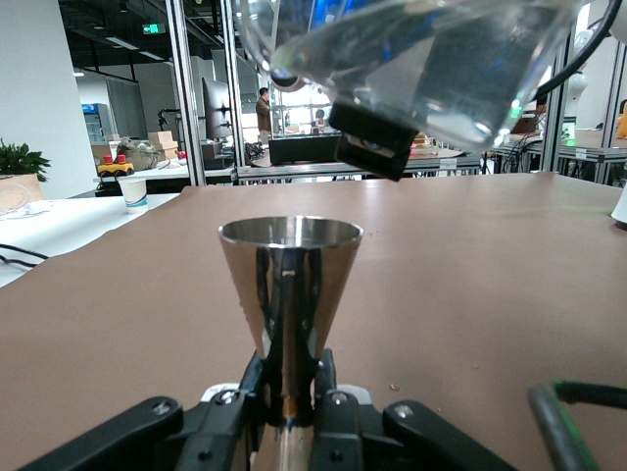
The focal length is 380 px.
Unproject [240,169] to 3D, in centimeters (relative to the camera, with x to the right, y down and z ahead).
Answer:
(-36.6, -33.9, 183.0)

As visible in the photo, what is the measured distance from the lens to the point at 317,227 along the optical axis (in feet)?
0.446

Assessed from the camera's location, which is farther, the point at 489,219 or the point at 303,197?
the point at 303,197

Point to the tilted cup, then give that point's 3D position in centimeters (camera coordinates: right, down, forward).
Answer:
(411, 60), at (4.1, -7.7, 16.3)

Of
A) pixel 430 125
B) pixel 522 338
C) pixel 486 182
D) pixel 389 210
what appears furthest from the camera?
pixel 486 182

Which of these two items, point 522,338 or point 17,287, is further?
point 17,287

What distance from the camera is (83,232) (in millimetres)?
818

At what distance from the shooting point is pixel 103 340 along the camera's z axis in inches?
14.74

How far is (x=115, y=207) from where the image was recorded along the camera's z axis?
3.540 feet

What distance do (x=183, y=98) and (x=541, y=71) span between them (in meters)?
1.194

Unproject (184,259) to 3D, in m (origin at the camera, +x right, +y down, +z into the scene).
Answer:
(-0.206, 0.031, 0.593)

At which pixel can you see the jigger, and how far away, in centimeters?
(290, 279), 10.3 centimeters

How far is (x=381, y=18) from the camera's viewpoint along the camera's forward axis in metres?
0.158

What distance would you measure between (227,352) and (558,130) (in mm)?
1297

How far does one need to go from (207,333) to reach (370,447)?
0.977 feet

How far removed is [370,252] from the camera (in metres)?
0.581

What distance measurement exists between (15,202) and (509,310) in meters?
1.322

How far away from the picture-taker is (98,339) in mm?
377

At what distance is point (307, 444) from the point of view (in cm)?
12.6
